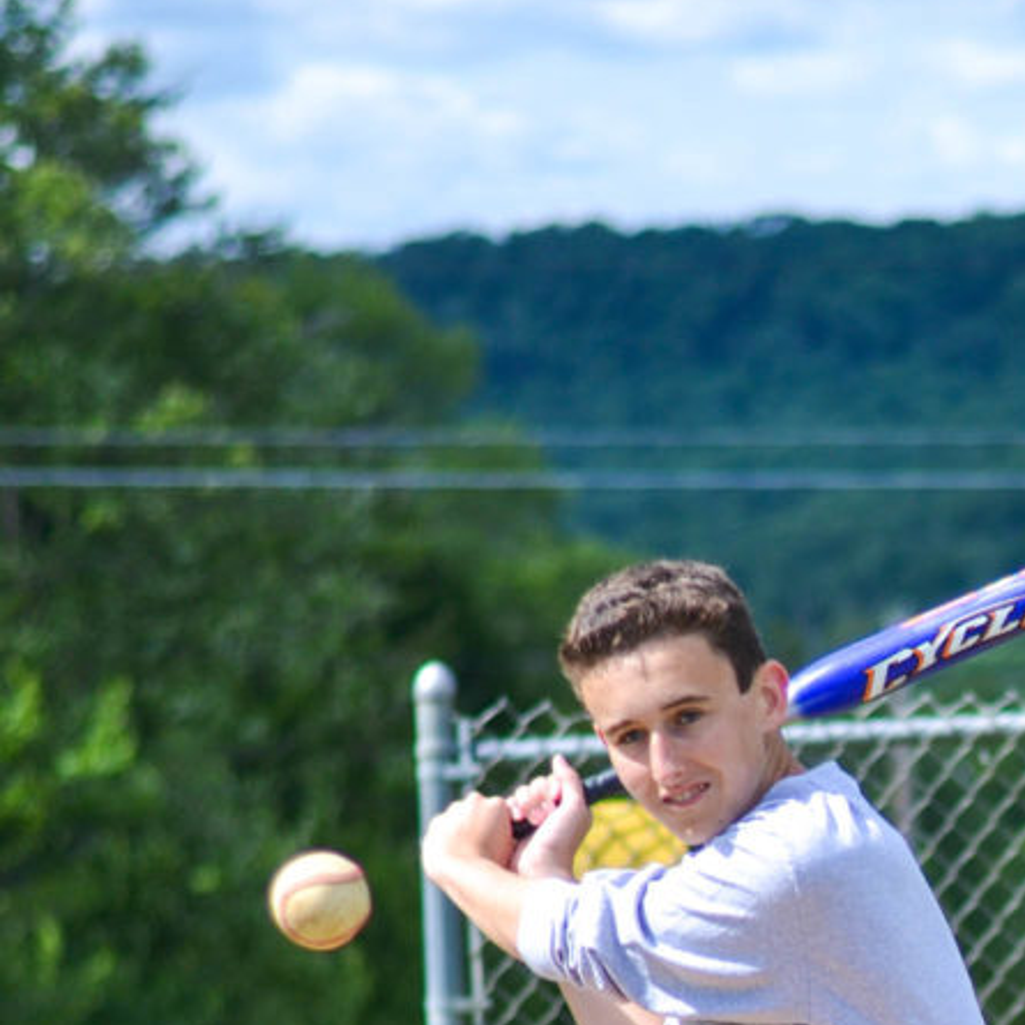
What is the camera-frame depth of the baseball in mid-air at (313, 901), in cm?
748.2
